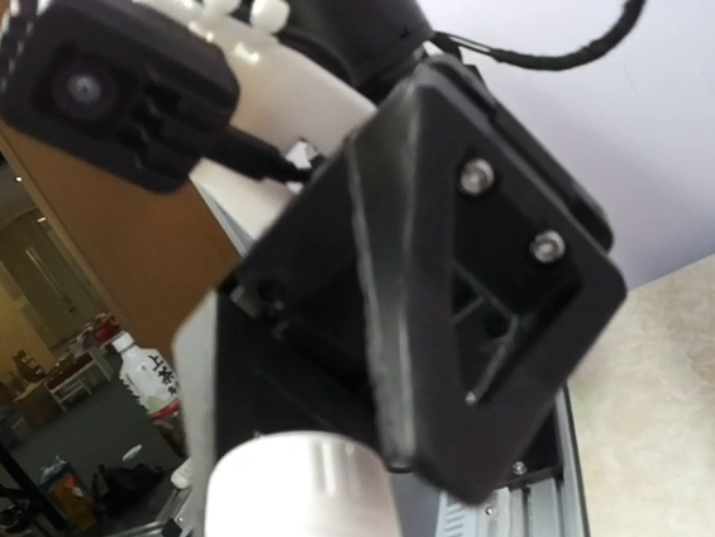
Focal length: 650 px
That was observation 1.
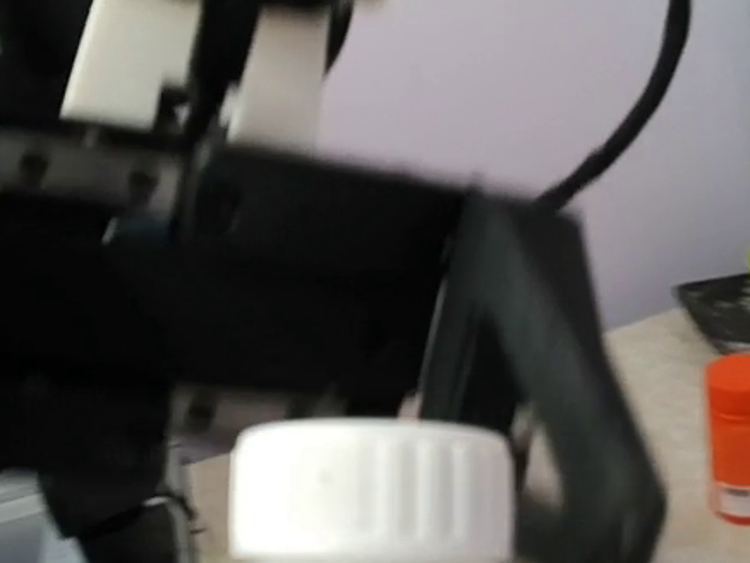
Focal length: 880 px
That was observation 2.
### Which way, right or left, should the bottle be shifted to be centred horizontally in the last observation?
Left.

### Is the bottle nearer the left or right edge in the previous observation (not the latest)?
Left.

